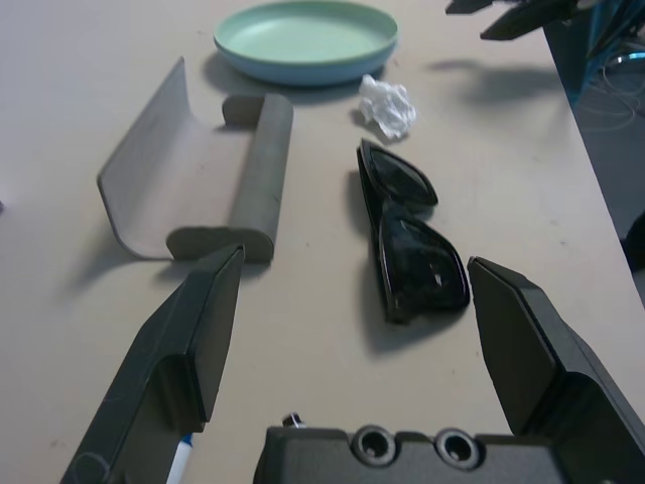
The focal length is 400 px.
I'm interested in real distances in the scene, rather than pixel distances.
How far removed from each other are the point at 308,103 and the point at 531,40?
0.33 meters

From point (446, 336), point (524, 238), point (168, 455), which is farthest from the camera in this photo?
point (524, 238)

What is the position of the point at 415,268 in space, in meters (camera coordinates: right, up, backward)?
(0.049, -0.013, -0.209)

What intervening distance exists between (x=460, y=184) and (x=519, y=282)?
199 millimetres

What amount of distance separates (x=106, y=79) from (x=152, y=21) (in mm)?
174

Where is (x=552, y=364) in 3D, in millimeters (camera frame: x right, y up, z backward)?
(47, -24, -80)

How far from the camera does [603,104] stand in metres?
1.70

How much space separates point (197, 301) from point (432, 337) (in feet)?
0.46

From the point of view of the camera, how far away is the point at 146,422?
7.1cm

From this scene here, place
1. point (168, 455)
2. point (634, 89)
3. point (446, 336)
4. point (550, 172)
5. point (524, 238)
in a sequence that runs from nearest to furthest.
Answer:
point (168, 455) < point (446, 336) < point (524, 238) < point (550, 172) < point (634, 89)

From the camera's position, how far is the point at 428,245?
8.83 inches

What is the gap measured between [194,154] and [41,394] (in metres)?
0.19

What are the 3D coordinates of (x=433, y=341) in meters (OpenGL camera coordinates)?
(0.056, -0.048, -0.197)

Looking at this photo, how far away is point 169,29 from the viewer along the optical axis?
492 mm

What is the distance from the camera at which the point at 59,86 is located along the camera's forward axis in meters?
0.38

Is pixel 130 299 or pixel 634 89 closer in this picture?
pixel 130 299

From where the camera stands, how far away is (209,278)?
0.327 ft

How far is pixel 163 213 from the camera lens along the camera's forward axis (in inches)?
10.06

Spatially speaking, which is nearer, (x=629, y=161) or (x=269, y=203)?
(x=269, y=203)

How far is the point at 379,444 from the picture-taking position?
6.1cm

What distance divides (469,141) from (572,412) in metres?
0.28

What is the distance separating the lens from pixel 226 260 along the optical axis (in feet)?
0.36

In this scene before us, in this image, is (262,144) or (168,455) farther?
(262,144)
